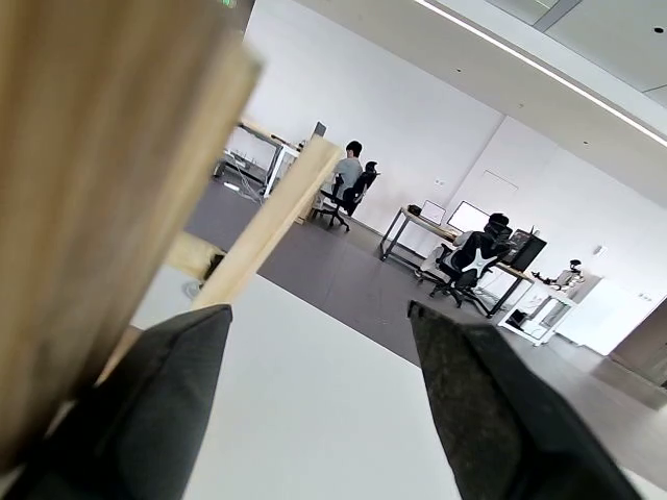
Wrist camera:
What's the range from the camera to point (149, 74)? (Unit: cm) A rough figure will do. That's 7 centimeters.
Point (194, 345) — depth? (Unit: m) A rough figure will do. I'd estimate 0.07 meters.
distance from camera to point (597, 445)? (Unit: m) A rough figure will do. I'd estimate 0.05 meters.
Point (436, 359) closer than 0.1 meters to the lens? Yes
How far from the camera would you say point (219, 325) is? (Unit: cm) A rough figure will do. I'd say 9 centimeters.
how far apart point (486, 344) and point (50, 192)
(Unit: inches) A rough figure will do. Estimated: 4 inches.
